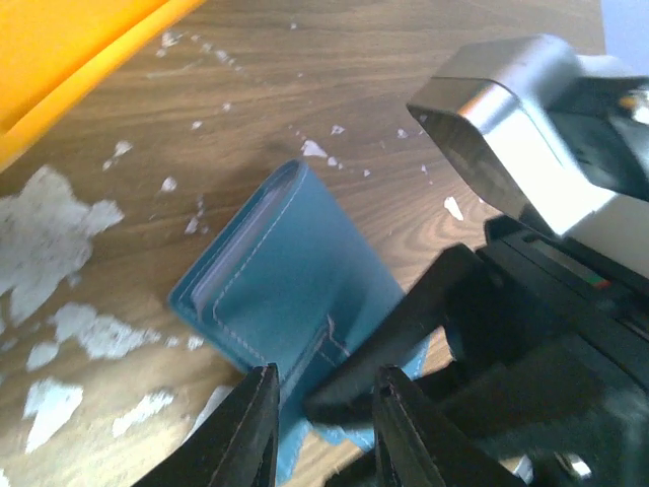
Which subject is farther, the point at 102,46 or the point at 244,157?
the point at 244,157

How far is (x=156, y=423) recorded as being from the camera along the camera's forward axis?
131mm

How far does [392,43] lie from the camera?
0.22m

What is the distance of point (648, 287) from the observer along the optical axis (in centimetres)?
9.9

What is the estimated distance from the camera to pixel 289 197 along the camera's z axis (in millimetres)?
137

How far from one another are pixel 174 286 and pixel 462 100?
104mm

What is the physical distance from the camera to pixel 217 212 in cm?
14.7

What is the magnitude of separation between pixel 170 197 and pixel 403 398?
0.335 feet

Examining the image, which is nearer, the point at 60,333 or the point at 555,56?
the point at 555,56

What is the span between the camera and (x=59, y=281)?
0.11m

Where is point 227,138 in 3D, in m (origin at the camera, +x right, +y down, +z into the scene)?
(-0.036, -0.041, 0.151)

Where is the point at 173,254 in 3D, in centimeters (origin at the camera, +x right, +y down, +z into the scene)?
(-5.1, 0.2, 13.6)

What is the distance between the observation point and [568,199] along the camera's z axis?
84mm

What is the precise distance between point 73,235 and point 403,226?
155 millimetres

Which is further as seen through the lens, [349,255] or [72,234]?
[349,255]

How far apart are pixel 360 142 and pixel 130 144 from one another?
10.9 centimetres

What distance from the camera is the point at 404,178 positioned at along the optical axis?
220 mm
